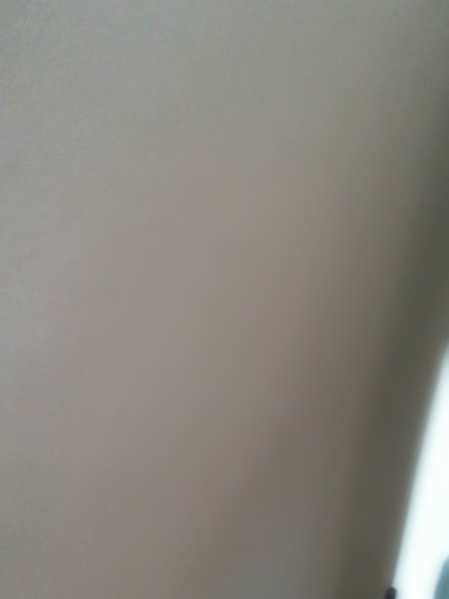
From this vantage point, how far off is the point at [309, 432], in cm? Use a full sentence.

The point at [309, 432] is at a depth of 39.8 cm.

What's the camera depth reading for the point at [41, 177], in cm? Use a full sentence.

The estimated depth of the point at [41, 177] from the camera is 31.4 cm.

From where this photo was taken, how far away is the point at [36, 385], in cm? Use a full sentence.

Relative to the camera, the point at [36, 385] sits at a depth of 29.9 cm.

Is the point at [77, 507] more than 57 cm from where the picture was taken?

No.

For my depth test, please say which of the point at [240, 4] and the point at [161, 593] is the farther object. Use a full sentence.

Of the point at [240, 4] and the point at [161, 593], the camera is farther from the point at [240, 4].

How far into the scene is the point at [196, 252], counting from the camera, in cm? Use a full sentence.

The camera is separated from the point at [196, 252] by 36.3 cm.

